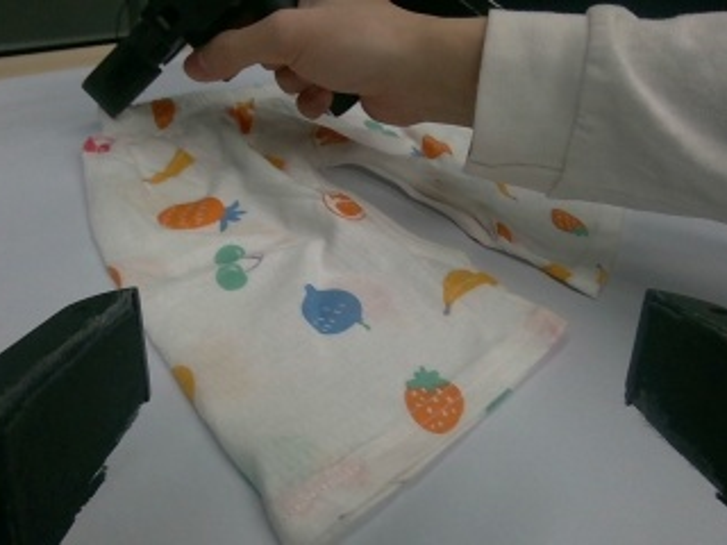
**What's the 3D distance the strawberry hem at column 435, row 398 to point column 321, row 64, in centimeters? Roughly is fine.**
Around 17 centimeters

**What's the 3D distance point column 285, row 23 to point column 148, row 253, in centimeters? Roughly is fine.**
Around 13 centimeters

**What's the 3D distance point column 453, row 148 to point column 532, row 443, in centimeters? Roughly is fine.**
Around 24 centimeters

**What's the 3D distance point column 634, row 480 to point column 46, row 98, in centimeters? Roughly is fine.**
Around 40 centimeters

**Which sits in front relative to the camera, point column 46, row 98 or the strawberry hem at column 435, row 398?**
The strawberry hem at column 435, row 398

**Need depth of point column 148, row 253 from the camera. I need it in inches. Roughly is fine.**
Around 9 inches

